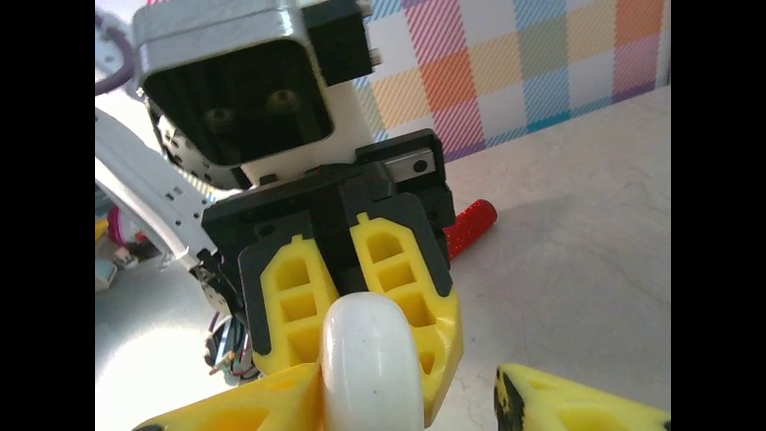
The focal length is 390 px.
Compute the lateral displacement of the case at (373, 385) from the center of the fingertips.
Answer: 0.3 inches to the left
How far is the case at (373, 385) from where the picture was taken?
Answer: roughly 2.9 inches
